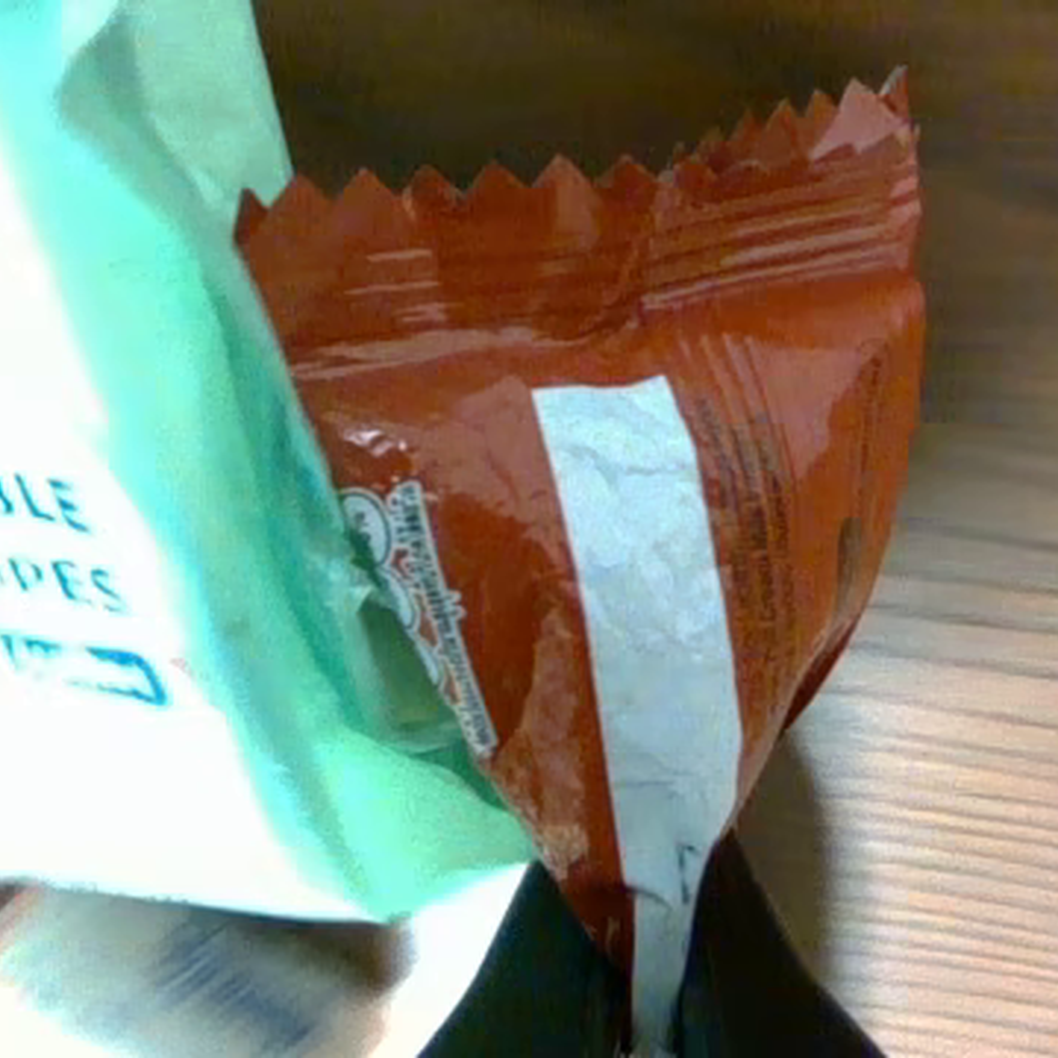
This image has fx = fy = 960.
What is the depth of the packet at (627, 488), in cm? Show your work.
Physical size ≈ 5.6 cm
Edge pixels: (571, 165), (699, 895)
Size in pixels = √((699 − 571)² + (895 − 165)²) = 741 px
Depth = focal length × physical size / size in pixels = 960 × 5.6 / 741 = 7.3 cm
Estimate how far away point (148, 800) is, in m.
0.113
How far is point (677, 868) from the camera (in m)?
0.072
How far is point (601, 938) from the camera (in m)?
0.071
